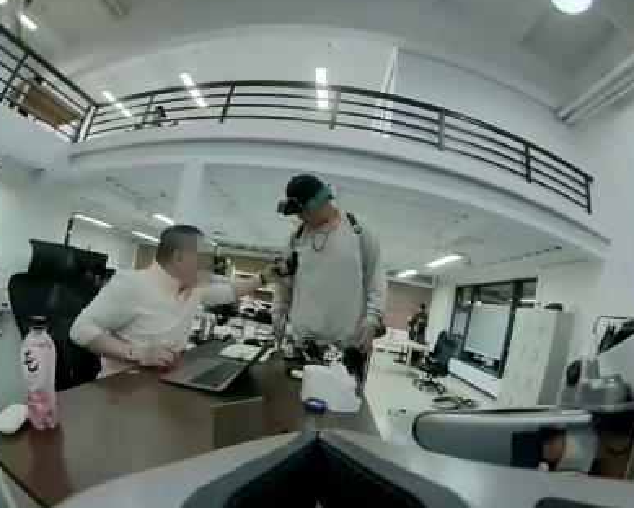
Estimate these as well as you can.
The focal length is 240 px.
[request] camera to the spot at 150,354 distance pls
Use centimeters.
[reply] It's 69.0 centimeters away.
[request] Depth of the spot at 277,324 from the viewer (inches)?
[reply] The camera is 55.6 inches from the spot at 277,324.
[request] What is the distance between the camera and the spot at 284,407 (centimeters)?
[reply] Roughly 58.6 centimeters from the viewpoint.
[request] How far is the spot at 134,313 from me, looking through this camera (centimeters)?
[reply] About 75.4 centimeters.
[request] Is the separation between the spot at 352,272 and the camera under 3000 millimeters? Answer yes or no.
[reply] yes
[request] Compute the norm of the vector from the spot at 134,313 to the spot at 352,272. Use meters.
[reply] approx 1.015 meters
